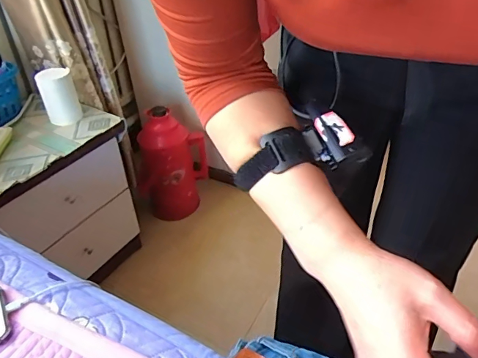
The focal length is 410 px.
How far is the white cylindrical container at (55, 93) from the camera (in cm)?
98.8
